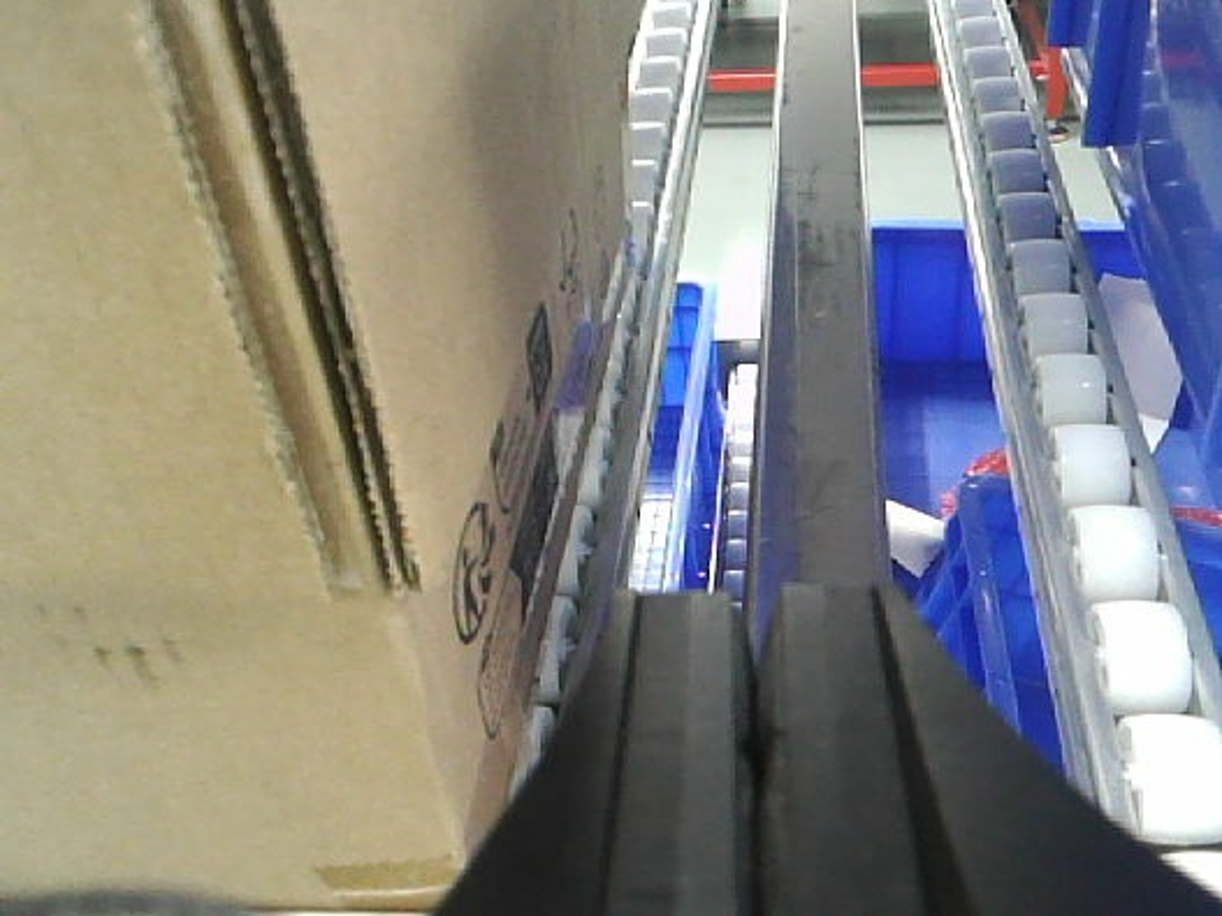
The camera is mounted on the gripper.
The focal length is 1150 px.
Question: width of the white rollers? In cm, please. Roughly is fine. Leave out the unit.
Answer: 2

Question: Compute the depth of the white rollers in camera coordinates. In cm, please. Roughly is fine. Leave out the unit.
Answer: 34

